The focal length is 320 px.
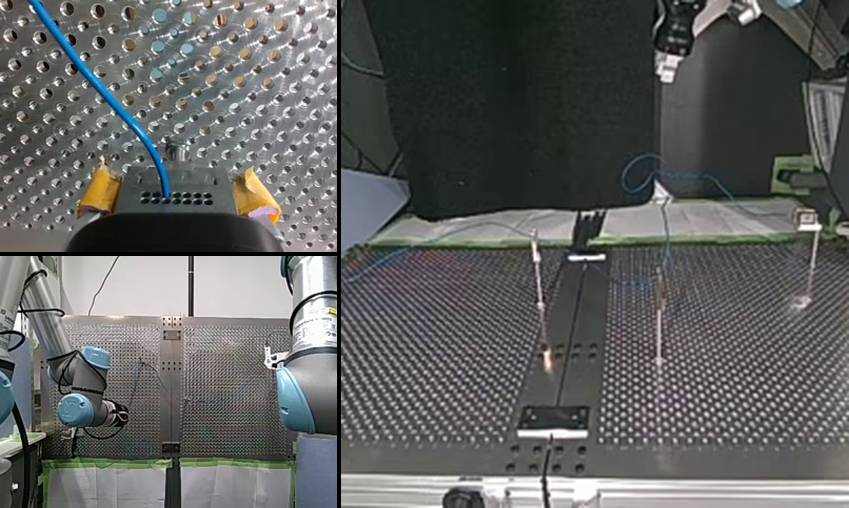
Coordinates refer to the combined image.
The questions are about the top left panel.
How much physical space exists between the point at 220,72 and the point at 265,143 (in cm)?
7.1

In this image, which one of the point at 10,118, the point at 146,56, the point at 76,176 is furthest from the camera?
the point at 76,176

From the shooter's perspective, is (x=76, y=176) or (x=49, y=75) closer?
(x=49, y=75)

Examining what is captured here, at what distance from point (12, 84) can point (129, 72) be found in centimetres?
8.6

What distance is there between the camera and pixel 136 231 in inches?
3.34

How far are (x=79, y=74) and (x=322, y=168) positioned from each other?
20.6 cm

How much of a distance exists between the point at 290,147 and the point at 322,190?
0.177 ft

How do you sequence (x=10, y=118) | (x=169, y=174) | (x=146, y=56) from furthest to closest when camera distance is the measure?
1. (x=10, y=118)
2. (x=146, y=56)
3. (x=169, y=174)

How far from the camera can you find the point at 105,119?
247 mm

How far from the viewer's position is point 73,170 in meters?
0.265

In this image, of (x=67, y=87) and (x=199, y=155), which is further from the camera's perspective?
(x=199, y=155)

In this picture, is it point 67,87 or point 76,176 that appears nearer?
point 67,87

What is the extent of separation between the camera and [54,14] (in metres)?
0.213

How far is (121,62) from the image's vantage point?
225mm

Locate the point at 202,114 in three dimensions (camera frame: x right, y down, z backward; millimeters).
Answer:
(26, -8, -241)

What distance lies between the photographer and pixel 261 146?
0.251 m

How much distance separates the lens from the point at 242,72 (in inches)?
8.92

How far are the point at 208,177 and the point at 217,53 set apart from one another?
12.8 centimetres

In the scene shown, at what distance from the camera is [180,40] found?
0.218 m

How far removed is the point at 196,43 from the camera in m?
0.219

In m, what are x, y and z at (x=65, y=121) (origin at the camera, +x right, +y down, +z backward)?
(-0.079, -0.004, -0.246)

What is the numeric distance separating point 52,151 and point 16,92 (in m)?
0.053

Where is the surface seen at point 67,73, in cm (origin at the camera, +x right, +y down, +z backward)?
(-7.2, -3.8, -23.0)
